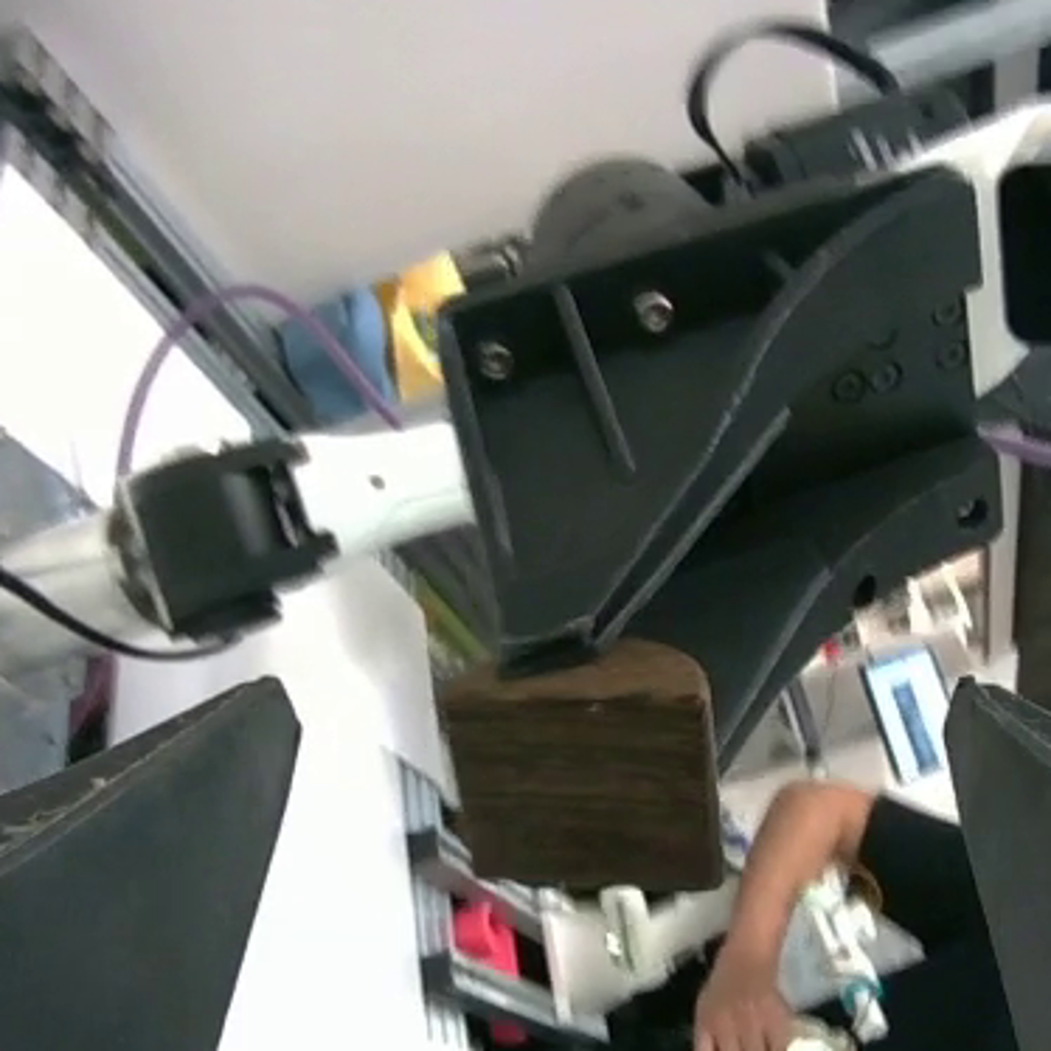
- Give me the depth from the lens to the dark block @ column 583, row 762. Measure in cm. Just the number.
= 14.2
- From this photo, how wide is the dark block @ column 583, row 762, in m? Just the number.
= 0.035
